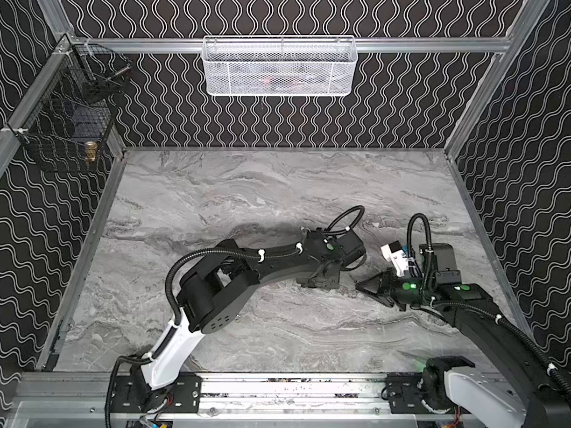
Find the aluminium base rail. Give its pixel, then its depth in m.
(105, 397), 0.718 m
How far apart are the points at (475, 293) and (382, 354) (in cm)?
30.2
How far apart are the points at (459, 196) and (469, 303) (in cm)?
59.5
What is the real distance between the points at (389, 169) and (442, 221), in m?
0.238
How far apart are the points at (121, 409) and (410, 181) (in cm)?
100.9
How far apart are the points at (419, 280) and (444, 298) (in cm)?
9.8
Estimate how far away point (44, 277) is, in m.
0.862
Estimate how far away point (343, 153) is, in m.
1.220
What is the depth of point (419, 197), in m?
1.099
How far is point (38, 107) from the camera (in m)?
0.768
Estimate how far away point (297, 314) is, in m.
0.870
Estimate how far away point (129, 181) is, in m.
1.137
